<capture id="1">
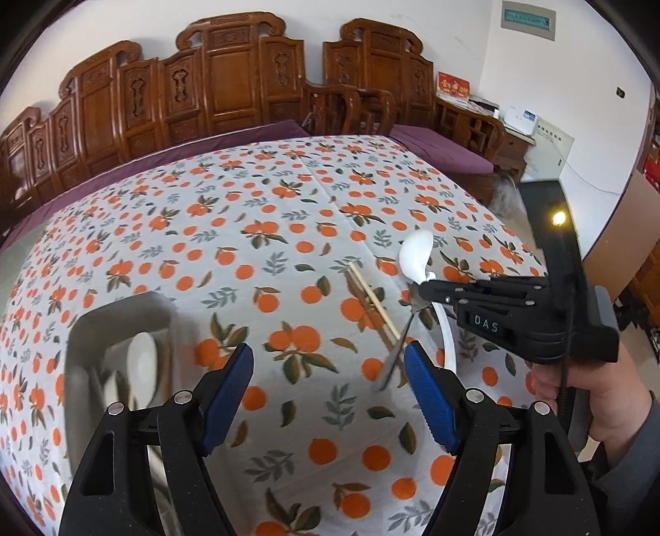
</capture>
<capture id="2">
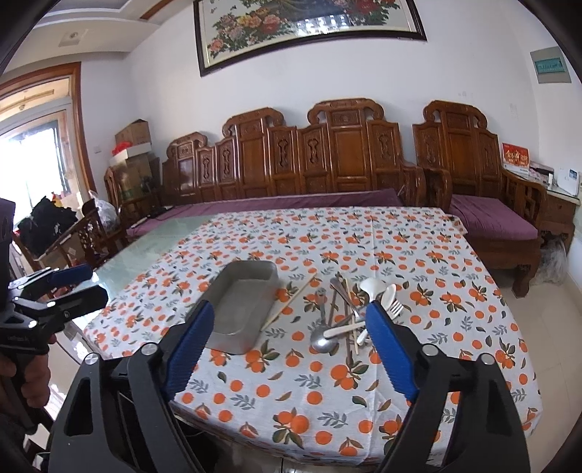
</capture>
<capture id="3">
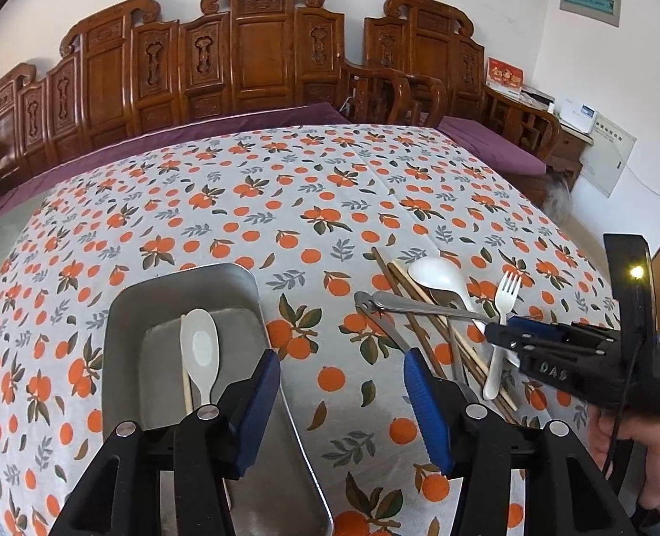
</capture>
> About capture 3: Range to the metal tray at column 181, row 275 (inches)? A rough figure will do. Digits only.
8
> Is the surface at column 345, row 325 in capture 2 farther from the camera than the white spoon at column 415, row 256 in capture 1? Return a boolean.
true
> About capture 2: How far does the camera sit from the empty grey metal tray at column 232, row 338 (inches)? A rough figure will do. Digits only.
12
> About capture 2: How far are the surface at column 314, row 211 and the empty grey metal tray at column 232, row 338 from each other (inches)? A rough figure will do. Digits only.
26
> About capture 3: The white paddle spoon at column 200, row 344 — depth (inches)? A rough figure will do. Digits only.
8
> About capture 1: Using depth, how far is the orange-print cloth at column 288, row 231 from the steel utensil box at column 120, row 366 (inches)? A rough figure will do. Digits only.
10
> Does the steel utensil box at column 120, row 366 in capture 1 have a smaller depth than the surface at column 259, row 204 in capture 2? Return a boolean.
true
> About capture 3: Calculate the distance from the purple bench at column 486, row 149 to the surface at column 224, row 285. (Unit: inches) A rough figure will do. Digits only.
41
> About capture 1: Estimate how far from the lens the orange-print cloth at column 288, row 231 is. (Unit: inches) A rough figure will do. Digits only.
12
